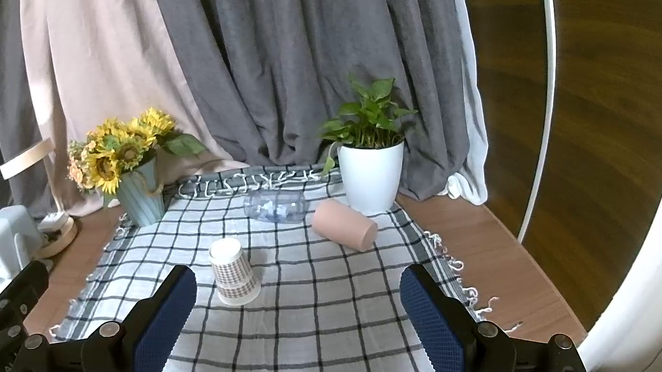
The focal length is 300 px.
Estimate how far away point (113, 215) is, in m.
0.788
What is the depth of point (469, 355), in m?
0.061
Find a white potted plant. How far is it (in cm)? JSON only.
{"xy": [366, 131], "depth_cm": 59.6}
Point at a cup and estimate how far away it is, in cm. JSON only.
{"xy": [238, 283], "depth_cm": 43.8}
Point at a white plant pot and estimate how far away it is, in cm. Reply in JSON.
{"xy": [369, 172], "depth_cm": 57.9}
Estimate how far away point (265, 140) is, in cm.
76.4
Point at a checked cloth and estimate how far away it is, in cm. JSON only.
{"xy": [323, 364], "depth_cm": 33.9}
